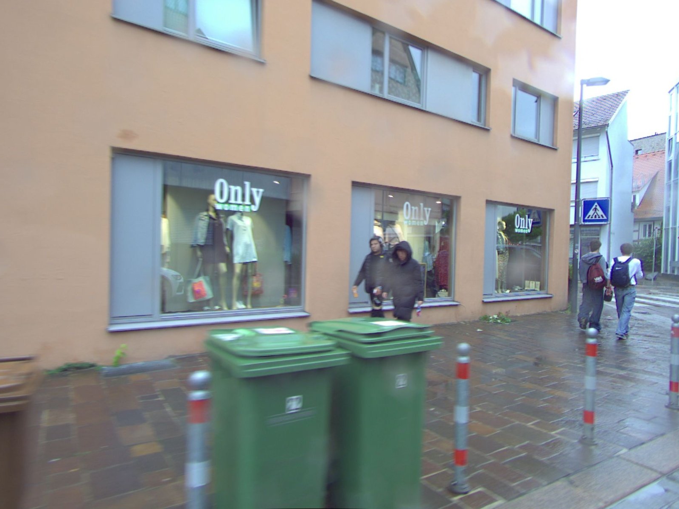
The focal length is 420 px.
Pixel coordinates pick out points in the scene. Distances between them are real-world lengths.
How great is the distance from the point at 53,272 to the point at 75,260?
0.27 meters

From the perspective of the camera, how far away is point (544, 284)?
1165 cm

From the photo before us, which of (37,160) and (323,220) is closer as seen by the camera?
(37,160)

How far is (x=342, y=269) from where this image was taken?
7.36 metres

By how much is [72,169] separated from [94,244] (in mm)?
886

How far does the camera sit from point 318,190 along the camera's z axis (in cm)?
704

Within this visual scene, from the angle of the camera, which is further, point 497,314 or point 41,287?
point 497,314

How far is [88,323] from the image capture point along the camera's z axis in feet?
16.5

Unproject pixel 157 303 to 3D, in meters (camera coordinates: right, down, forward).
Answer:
(-2.66, 0.69, 5.98)

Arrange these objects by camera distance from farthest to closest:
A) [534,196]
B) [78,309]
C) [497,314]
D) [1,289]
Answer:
[534,196], [497,314], [78,309], [1,289]

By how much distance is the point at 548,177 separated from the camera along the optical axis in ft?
37.5

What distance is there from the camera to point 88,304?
5026 millimetres

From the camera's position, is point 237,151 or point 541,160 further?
point 541,160

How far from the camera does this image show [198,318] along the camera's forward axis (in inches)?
235

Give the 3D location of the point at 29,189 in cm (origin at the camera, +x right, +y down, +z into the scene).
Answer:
(-356, -72, 464)

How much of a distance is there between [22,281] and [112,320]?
1.10m

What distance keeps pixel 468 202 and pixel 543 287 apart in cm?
401

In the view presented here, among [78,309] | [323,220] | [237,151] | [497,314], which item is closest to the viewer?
[78,309]

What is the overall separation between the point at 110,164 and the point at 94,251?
111cm

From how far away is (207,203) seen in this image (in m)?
6.59

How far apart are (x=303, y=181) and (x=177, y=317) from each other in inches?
113

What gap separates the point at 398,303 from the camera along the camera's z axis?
6438mm

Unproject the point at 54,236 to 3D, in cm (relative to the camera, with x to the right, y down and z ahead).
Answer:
(-337, -21, 480)
